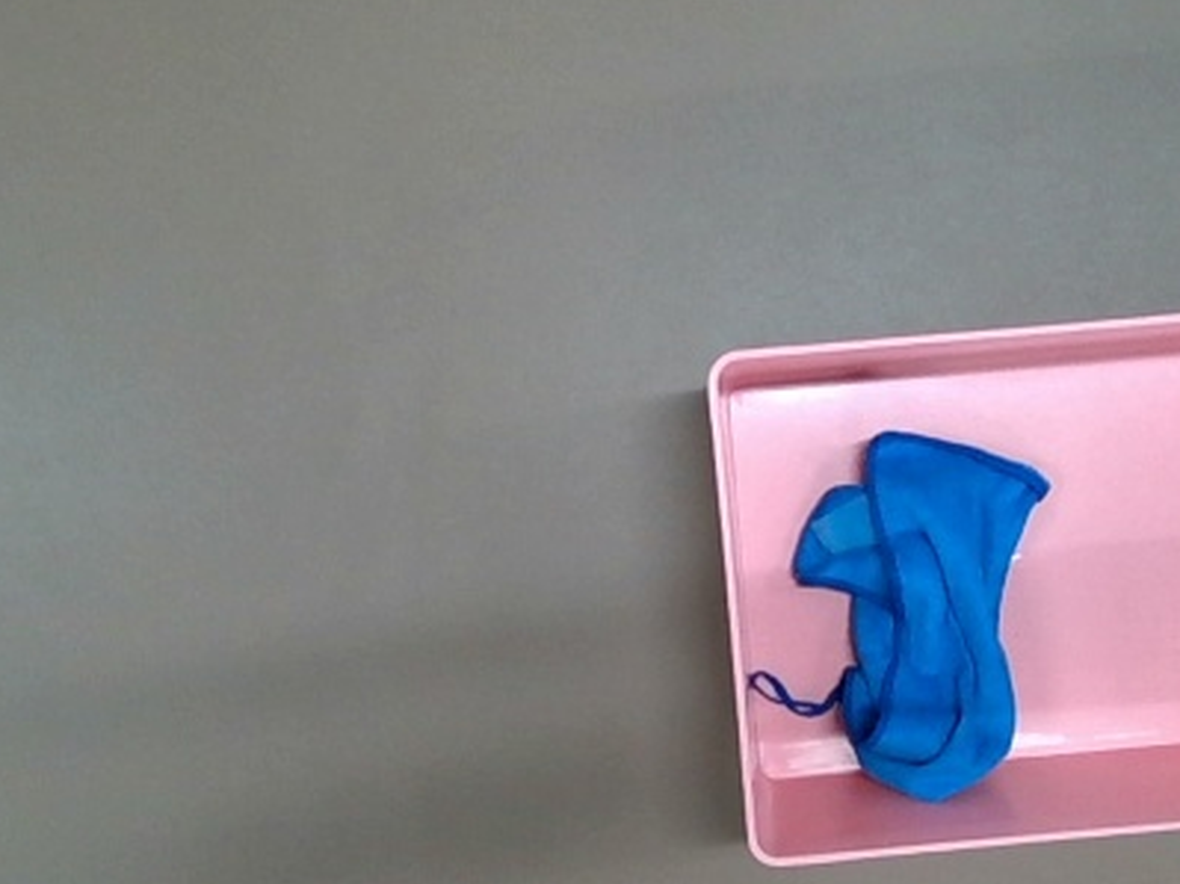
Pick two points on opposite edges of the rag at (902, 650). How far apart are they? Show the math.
Actual size ≈ 17.8 cm
Edges: (862, 768), (972, 446)
Apparent size = √((972 - 862)² + (768 - 446)²) = 340 px
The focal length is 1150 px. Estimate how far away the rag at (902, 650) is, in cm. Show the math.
Depth = focal length × actual size / apparent size = 1150 × 17.8 / 340 = 60.2 cm
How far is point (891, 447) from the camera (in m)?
0.595
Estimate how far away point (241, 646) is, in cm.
62.9
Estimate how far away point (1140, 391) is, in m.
0.607
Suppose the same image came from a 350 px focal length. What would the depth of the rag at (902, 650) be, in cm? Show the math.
Depth = focal length × actual size / apparent size = 350 × 17.8 / 340 = 18.3 cm
